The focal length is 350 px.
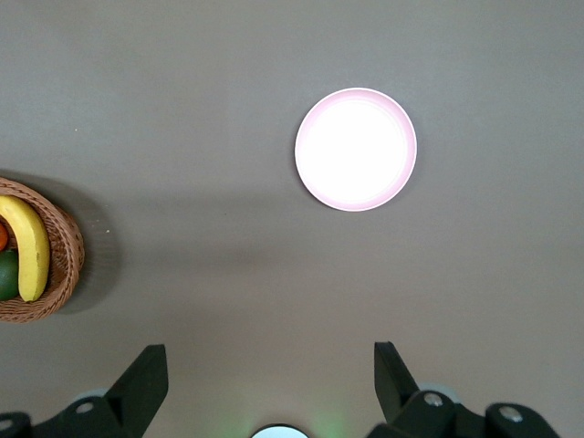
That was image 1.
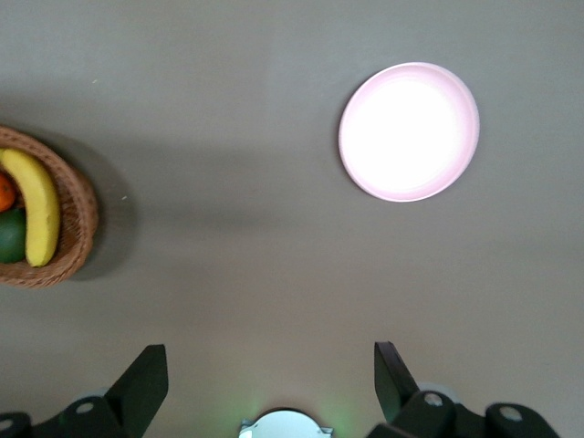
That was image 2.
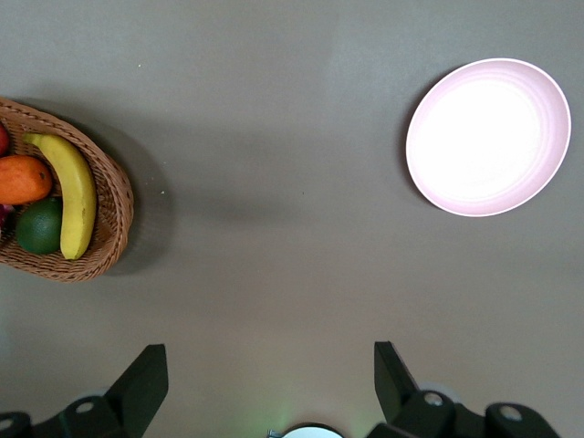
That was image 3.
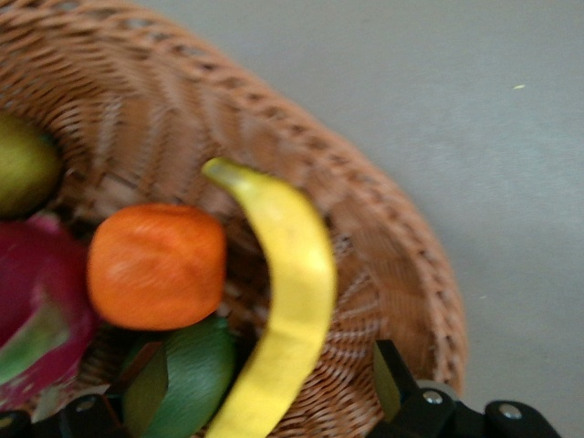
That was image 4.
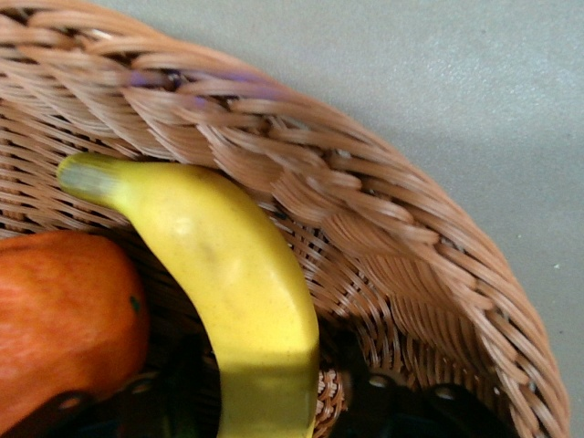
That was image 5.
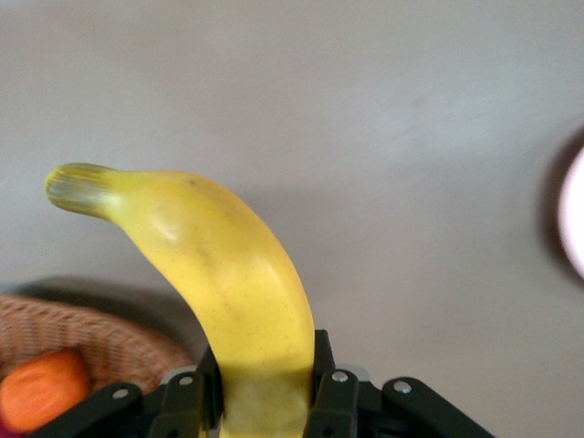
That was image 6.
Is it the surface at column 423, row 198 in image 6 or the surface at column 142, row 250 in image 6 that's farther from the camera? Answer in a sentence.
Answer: Between the surface at column 423, row 198 in image 6 and the surface at column 142, row 250 in image 6, the one lying at greater depth is the surface at column 423, row 198 in image 6.
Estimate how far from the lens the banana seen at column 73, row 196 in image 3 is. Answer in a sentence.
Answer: Along the camera's viewing axis, the banana seen at column 73, row 196 in image 3 is 495 mm out.
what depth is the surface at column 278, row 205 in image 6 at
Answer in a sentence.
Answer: The surface at column 278, row 205 in image 6 is at a depth of 372 mm.
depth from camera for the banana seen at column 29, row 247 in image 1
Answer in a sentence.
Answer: The depth of the banana seen at column 29, row 247 in image 1 is 579 mm.
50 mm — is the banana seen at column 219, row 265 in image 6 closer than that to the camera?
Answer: no
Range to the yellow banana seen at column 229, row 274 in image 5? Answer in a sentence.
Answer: Looking through the camera, the yellow banana seen at column 229, row 274 in image 5 is about 109 mm away.
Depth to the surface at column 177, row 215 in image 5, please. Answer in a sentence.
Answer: From where the picture was taken, the surface at column 177, row 215 in image 5 is about 110 mm away.
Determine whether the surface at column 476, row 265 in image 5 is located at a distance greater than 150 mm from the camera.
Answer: no
